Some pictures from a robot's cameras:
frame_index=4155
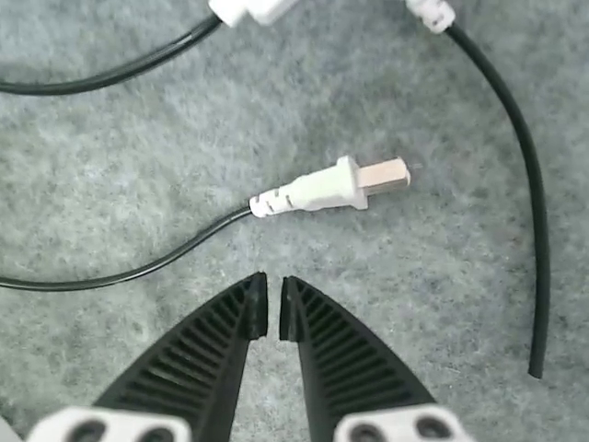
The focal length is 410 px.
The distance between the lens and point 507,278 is 15 centimeters.
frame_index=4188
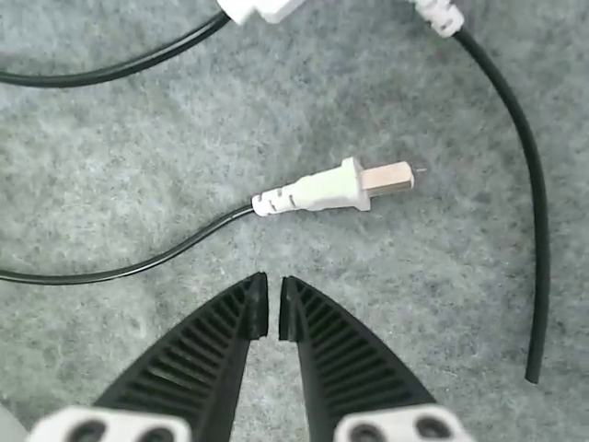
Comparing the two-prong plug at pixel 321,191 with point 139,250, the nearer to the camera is the two-prong plug at pixel 321,191.
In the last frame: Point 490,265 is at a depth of 15 centimeters.
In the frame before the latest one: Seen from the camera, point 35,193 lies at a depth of 16 centimeters.
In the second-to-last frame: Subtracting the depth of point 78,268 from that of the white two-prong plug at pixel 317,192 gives -3 centimeters.
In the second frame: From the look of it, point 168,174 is 15 centimeters from the camera.
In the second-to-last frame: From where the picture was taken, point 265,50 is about 14 centimeters away.
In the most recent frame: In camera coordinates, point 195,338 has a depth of 10 centimeters.
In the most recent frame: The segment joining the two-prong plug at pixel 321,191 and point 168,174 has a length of 6 centimeters.
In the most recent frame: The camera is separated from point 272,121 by 15 centimeters.
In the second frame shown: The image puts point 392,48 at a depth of 14 centimeters.
